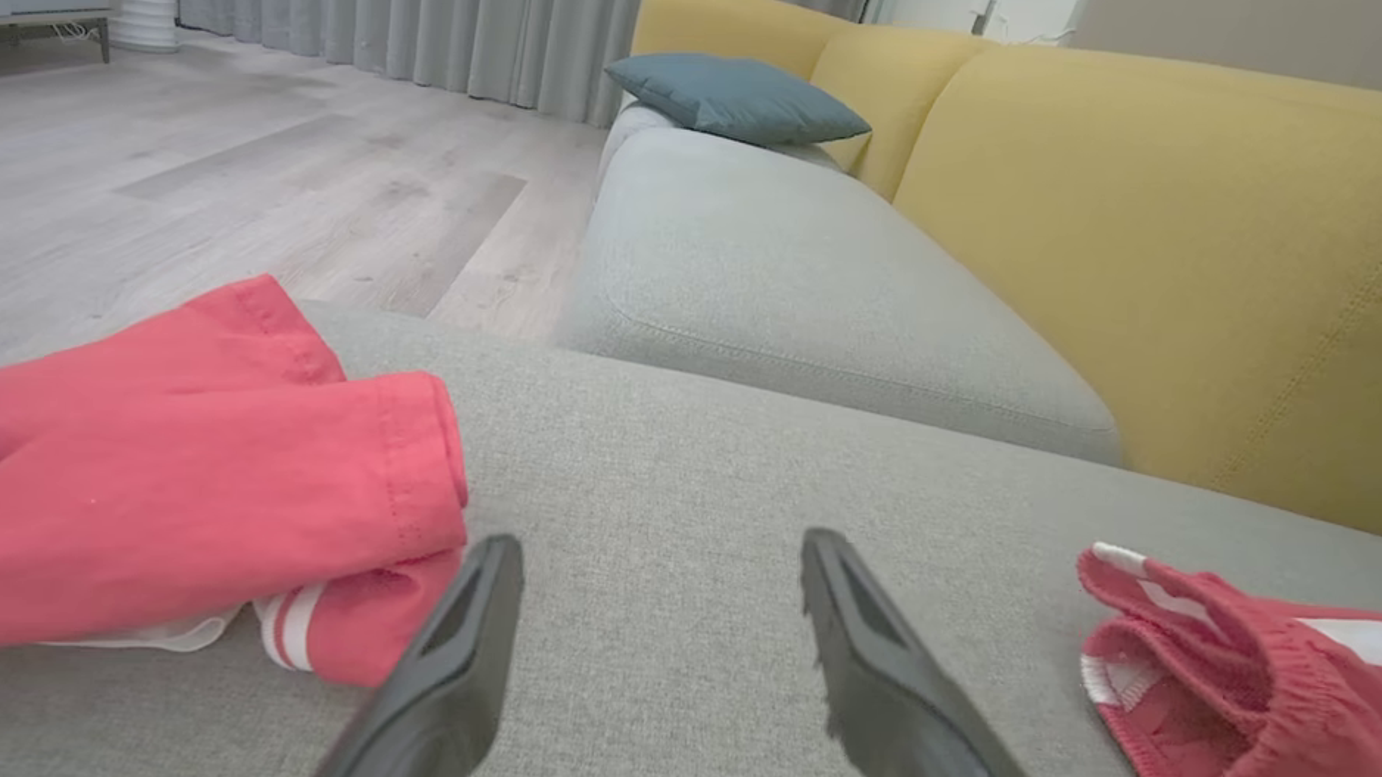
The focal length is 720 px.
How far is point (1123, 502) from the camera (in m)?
0.440
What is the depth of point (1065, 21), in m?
1.591
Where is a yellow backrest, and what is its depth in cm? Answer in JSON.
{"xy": [1295, 251], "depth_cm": 60.6}
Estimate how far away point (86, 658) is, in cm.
20.3
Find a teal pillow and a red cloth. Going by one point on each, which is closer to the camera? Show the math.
Teal pillow: at (725, 96), depth ≈ 155.1 cm
Red cloth: at (162, 476), depth ≈ 18.6 cm
Depths: 18.6 < 155.1
Answer: red cloth
